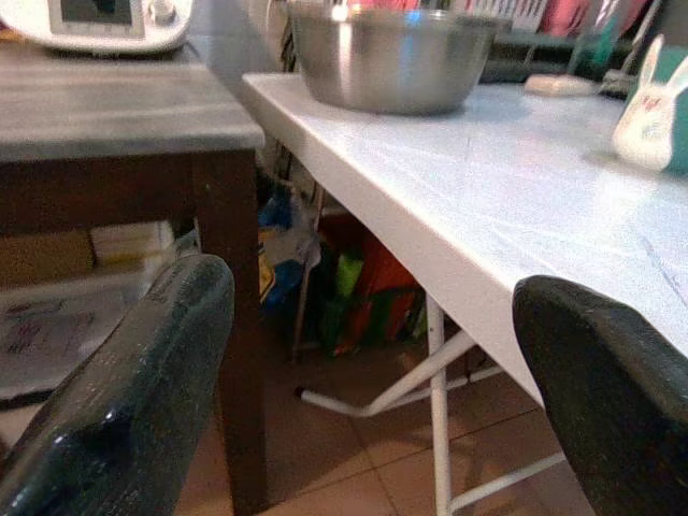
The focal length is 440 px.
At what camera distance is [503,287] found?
20.8cm

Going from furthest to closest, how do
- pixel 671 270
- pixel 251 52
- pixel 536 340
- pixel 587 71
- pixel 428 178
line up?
pixel 251 52 > pixel 587 71 > pixel 428 178 > pixel 671 270 > pixel 536 340

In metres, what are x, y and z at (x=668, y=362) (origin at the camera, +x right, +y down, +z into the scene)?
(0.047, 0.015, 0.063)

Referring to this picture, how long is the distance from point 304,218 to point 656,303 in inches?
25.99

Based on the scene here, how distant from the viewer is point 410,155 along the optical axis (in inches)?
14.68

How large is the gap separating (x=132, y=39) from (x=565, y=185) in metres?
0.628

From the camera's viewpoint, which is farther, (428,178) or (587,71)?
(587,71)

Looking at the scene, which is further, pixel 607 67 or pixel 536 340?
pixel 607 67

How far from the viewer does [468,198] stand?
298 mm

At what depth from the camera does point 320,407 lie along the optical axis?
99.9 cm

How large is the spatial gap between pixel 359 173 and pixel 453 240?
0.118 metres

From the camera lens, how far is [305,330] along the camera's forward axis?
3.515 feet

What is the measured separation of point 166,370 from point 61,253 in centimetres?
96.1

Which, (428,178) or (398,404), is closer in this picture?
(428,178)

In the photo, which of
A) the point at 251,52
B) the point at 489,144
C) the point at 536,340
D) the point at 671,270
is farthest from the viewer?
the point at 251,52

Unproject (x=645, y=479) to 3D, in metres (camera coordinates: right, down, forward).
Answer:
(0.042, 0.031, 0.061)

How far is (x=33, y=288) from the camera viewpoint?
0.853 meters

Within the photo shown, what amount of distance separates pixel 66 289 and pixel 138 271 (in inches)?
5.29

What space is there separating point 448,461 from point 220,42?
94.4 cm

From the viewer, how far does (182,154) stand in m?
0.393

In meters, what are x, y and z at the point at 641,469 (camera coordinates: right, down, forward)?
(0.042, 0.030, 0.062)

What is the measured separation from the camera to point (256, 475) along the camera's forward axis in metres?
0.736

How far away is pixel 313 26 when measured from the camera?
1.518ft
